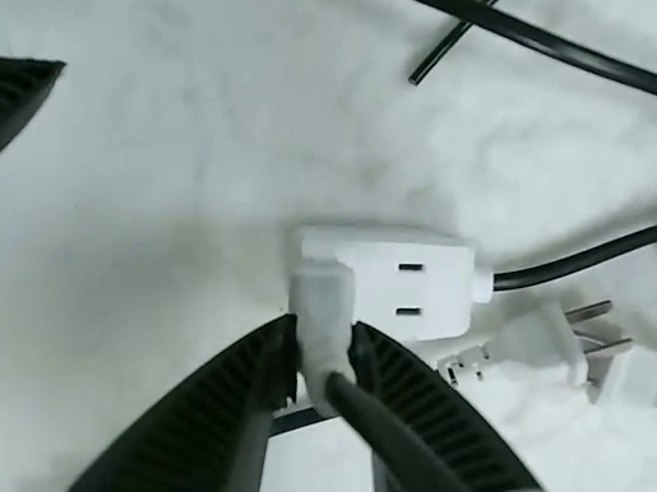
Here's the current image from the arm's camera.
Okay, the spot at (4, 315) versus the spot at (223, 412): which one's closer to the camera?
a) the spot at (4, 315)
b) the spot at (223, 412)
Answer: b
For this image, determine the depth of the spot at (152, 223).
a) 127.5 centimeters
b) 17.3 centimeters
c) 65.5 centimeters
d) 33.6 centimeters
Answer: b
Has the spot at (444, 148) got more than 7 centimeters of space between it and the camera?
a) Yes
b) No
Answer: a
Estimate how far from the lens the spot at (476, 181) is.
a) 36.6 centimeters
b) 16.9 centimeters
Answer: b
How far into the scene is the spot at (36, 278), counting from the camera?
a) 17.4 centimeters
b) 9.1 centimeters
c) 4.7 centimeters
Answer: a
